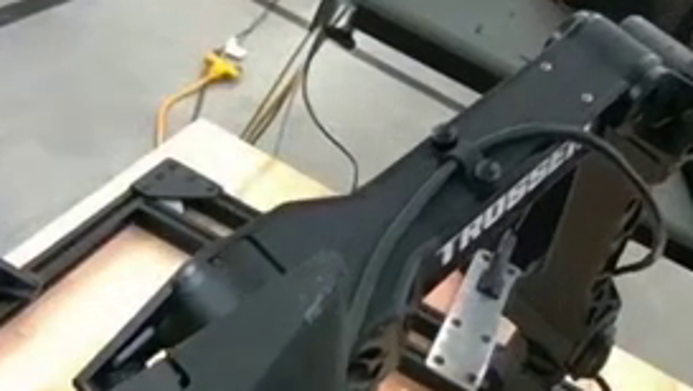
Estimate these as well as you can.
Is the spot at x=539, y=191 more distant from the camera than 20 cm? yes
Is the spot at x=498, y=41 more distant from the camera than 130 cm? no
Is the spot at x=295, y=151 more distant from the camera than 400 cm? no
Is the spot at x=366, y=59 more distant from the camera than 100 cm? yes
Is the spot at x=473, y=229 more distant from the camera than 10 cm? yes
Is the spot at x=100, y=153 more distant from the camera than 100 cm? yes
